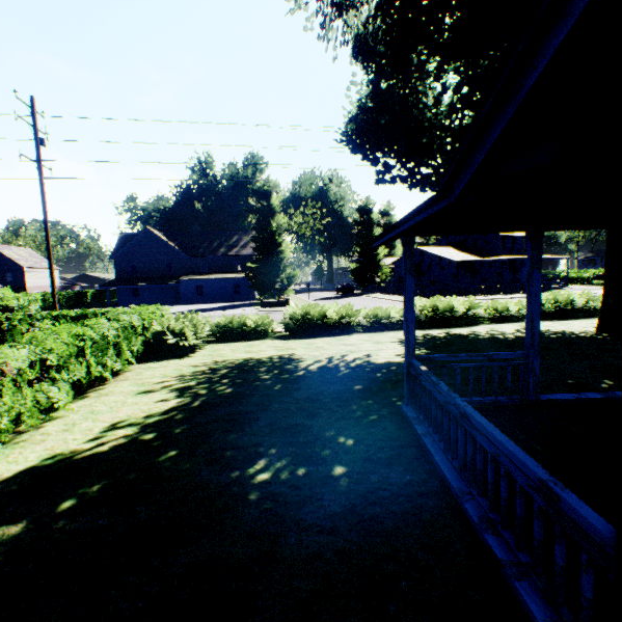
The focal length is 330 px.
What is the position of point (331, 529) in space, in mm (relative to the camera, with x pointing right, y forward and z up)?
(240, 3822, -2498)

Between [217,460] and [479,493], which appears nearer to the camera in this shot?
[479,493]

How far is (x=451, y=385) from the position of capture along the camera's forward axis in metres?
8.40

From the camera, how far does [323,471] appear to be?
4950 mm

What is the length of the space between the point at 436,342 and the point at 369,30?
40.5 ft

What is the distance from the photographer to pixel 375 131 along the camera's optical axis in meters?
14.0

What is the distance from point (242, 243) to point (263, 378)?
46808 mm

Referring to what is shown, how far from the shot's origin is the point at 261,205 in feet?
139

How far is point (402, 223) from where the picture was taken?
4462mm

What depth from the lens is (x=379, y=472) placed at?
4.85 m

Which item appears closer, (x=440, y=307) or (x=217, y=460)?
(x=217, y=460)

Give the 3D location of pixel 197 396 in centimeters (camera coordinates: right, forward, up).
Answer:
(-288, 853, -217)

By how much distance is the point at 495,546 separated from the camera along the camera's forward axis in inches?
127

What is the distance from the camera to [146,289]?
4611 cm

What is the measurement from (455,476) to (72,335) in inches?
368

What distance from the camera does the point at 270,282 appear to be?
136 ft

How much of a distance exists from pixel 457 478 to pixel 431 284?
148 feet

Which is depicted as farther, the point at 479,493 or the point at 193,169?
the point at 193,169

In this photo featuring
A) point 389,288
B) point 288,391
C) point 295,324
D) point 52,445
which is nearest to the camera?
point 52,445

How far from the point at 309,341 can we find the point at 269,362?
395 cm

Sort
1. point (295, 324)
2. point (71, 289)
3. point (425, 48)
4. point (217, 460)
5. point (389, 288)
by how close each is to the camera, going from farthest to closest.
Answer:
1. point (71, 289)
2. point (389, 288)
3. point (295, 324)
4. point (425, 48)
5. point (217, 460)

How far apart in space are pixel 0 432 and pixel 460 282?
47.3 m

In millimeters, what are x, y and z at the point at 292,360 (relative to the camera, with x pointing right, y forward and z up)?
(-654, 11733, -1755)
